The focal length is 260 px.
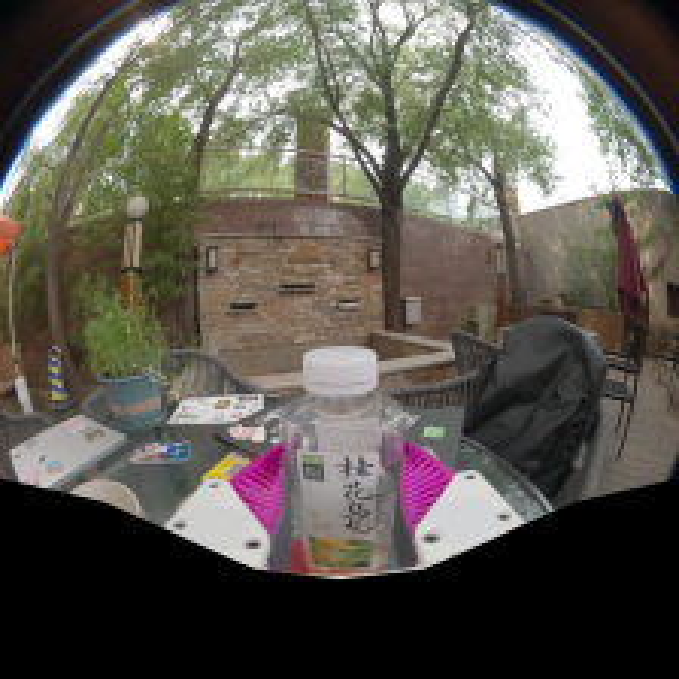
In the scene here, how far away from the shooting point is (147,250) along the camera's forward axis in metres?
1.982

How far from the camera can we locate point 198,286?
9.145ft

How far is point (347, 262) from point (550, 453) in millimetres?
3374

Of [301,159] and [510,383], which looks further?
[301,159]

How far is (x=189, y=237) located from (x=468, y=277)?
4.333m

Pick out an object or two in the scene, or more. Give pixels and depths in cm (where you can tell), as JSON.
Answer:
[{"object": "patio desk", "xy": [183, 434], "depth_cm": 41.1}, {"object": "capped water bottle", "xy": [344, 456]}, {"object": "brown brick wall", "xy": [289, 274], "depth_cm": 320.3}, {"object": "black bag", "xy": [535, 398], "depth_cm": 44.5}, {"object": "green potted plant", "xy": [125, 341]}]

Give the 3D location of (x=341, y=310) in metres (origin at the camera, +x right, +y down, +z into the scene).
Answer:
(-0.003, -0.363, 3.510)

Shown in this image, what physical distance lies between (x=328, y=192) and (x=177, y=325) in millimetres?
2639

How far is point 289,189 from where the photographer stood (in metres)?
3.072

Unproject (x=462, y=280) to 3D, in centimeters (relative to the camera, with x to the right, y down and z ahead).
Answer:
(210.6, -100.3, 420.1)

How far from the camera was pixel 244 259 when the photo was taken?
296.8 cm

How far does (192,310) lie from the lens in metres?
2.727

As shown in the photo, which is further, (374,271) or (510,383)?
(374,271)

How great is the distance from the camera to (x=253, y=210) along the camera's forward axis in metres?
2.984

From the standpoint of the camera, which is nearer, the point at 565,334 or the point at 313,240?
the point at 565,334

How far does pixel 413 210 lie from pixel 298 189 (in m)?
1.773

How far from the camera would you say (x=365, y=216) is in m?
3.571

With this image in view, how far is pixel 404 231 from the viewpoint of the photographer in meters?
3.664
